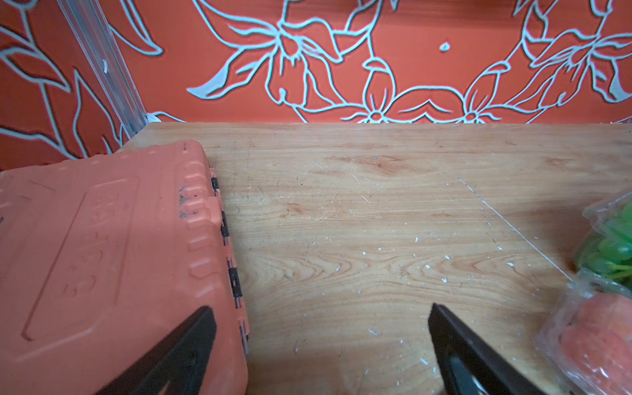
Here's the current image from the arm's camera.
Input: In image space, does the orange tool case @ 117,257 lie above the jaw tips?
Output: yes
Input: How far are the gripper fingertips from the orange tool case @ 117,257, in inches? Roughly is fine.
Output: 6 in
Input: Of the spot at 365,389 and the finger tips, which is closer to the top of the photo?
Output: the finger tips
